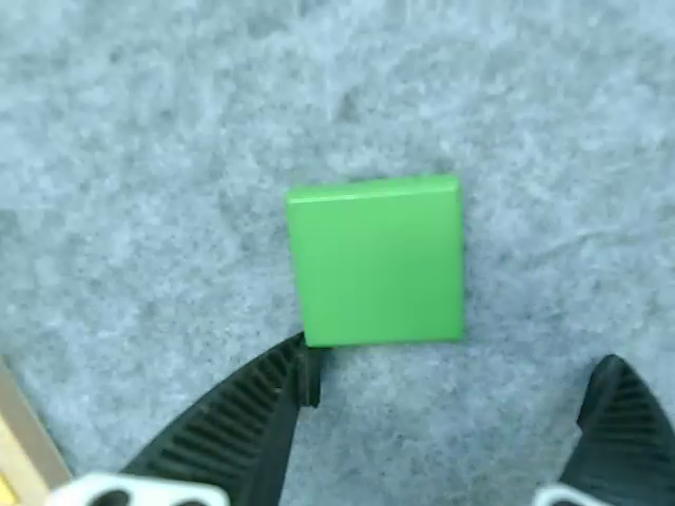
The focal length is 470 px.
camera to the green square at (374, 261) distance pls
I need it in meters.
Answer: 0.097 meters.
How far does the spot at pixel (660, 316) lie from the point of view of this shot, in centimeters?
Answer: 10.8 centimeters.
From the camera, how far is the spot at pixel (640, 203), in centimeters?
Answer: 10.0 centimeters.
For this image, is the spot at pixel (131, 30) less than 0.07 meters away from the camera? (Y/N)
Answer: N.
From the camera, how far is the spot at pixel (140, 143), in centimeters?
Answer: 9.9 centimeters.
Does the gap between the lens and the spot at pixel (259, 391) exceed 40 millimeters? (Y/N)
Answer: Y.
